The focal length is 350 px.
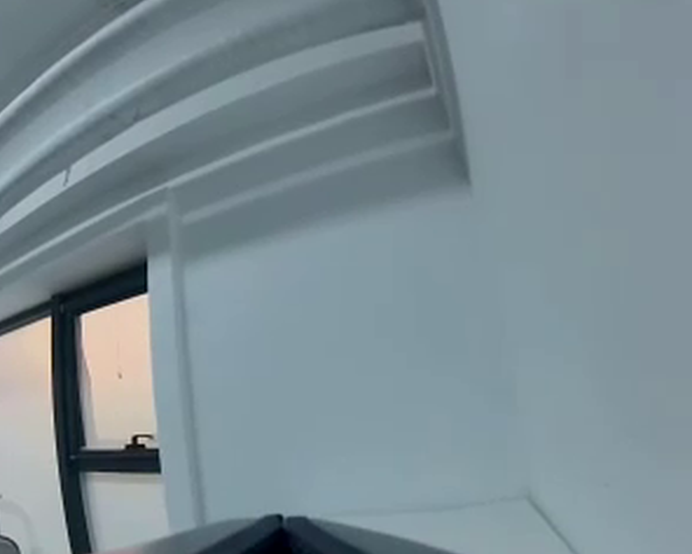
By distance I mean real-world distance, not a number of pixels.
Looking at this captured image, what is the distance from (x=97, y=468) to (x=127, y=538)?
0.390 meters

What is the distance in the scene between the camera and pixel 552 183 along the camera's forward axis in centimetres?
53.0

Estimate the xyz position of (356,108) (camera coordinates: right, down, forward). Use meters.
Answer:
(0.044, -0.560, 1.156)

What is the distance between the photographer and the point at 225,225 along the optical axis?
1.145 meters

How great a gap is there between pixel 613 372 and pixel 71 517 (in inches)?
86.98

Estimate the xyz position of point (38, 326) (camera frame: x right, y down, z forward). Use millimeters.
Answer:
(-1837, 229, 1627)

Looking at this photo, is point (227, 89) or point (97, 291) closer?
point (227, 89)

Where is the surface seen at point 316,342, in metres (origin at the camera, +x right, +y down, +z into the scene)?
(-0.080, 0.183, 0.974)

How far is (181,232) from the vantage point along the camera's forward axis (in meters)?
1.181

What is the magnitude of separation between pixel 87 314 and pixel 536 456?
202.1 centimetres

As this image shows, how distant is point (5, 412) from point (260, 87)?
2.467 meters

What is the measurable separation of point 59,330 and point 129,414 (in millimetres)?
676

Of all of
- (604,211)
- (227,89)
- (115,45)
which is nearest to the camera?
(604,211)

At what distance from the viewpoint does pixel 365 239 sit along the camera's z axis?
1025 millimetres

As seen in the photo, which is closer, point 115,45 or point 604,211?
point 604,211

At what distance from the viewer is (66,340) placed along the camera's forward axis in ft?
4.987

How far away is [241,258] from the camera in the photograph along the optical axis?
109.7 centimetres

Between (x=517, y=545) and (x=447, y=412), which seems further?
(x=447, y=412)

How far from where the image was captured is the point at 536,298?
67.0 cm

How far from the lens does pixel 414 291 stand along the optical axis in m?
0.957

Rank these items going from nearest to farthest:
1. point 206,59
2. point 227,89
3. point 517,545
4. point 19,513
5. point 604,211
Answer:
point 604,211
point 517,545
point 206,59
point 227,89
point 19,513

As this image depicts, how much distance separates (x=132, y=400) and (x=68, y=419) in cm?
46.1

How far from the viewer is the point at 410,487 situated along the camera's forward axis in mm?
819
